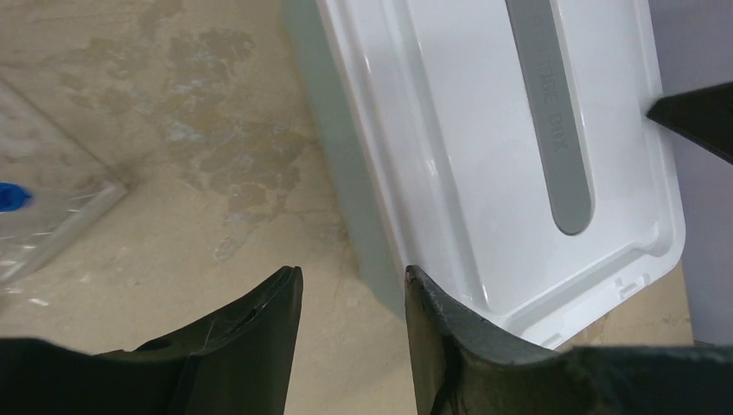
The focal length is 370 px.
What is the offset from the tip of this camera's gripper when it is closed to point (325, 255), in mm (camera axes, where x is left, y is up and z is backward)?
(31, -12, -161)

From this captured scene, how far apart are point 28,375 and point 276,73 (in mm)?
286

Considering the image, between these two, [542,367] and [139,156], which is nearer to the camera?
[542,367]

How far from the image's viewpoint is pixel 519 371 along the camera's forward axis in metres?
0.042

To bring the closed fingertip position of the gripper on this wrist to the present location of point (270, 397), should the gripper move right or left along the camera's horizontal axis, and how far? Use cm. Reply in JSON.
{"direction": "left", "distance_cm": 1.9}

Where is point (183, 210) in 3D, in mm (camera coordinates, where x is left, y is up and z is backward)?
(135, 0, -264)

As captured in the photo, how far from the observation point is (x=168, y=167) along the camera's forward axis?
26.0 cm

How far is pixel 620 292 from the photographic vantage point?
230mm

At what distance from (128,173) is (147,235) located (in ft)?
0.144

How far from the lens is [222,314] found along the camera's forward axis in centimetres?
9.2

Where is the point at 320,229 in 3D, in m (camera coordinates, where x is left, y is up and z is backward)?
(0.043, -0.015, -0.306)

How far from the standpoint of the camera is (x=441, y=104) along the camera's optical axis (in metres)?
0.167

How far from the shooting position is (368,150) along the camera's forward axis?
16.2 centimetres

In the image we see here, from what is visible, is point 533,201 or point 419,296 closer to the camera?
point 419,296

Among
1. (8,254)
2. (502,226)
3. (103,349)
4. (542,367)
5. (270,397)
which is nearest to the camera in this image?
(542,367)

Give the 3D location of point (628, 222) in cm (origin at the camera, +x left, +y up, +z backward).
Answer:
(-15.9, -0.7, -22.8)

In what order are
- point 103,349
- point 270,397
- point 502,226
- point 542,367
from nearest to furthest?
point 542,367 < point 270,397 < point 502,226 < point 103,349

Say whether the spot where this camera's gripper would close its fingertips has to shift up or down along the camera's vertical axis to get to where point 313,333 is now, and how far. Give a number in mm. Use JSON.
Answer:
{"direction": "down", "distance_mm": 76}

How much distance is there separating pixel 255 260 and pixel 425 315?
0.217 m

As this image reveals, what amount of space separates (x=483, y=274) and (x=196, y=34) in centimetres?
25.4

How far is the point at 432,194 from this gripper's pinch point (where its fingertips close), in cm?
5.1

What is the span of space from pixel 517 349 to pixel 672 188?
0.813 feet

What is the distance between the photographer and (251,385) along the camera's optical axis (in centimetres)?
8.3

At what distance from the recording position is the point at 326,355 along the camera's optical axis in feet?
1.022

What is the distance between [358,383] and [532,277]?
0.655ft

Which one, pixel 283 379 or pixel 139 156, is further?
pixel 139 156

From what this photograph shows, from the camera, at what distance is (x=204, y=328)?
8.2 cm
